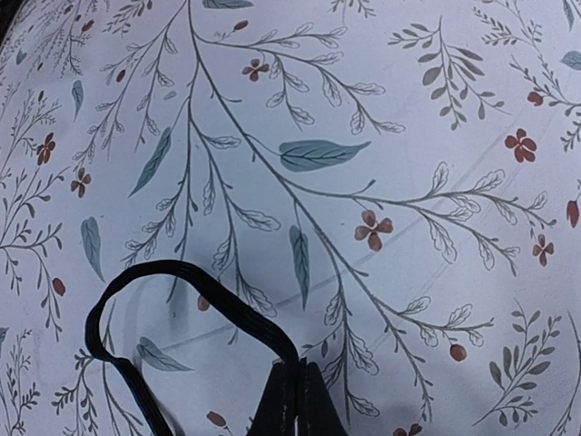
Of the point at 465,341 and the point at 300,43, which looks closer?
the point at 465,341

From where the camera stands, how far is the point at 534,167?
105mm

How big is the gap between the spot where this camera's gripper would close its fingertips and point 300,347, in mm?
13

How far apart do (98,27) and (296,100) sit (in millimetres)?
161

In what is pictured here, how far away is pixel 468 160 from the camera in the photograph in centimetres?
11.0

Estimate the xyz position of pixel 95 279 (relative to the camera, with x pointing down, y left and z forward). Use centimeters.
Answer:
(2.9, 9.0, 12.1)

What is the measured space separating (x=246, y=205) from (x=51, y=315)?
121 mm

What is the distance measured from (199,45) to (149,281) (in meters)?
0.117

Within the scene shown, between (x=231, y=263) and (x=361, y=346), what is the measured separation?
0.187ft

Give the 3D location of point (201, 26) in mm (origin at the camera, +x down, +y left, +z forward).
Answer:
(-102, 49, 141)

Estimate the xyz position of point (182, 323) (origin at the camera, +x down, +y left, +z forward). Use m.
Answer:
(0.043, 0.043, 0.112)

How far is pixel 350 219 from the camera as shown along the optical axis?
0.112 m

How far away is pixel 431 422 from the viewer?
3.64 inches

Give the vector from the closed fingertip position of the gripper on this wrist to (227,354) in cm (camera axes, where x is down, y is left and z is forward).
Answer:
(0.0, 2.6, 1.5)

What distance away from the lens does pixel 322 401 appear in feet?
0.223

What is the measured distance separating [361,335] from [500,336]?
0.187ft

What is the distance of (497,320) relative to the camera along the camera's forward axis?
9.7cm

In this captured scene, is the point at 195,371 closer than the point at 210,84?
Yes

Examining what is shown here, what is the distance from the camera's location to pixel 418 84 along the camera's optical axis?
0.389ft

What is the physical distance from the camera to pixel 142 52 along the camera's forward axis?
0.143 meters

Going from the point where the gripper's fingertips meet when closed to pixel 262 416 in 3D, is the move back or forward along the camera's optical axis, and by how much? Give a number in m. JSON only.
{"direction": "back", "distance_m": 0.030}

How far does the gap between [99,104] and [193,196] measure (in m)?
0.087

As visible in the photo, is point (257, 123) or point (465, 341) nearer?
point (465, 341)

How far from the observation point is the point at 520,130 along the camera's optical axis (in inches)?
4.28

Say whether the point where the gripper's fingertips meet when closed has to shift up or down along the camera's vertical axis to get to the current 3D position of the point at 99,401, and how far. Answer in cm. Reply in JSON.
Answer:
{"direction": "down", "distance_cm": 3.6}
